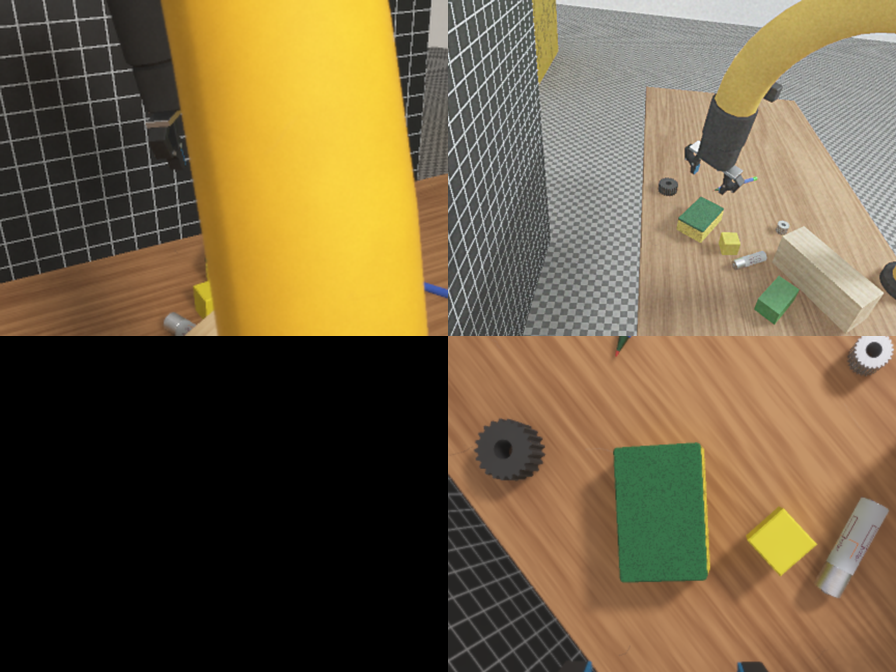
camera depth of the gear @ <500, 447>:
300 mm
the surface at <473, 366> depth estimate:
314 mm
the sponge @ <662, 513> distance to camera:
264 mm
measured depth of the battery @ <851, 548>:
262 mm
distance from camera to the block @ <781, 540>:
257 mm
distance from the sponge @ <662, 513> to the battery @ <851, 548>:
121 mm
